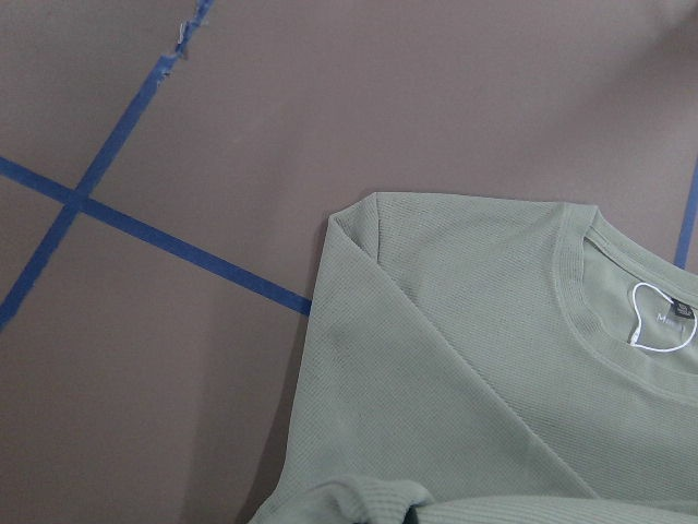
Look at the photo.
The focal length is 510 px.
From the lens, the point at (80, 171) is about 12.2 inches away.
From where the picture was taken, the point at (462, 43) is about 15.2 inches away.
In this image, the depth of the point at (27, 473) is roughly 10.7 inches.
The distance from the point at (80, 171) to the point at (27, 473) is 6.8 inches.
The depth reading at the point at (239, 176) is 13.0 inches.
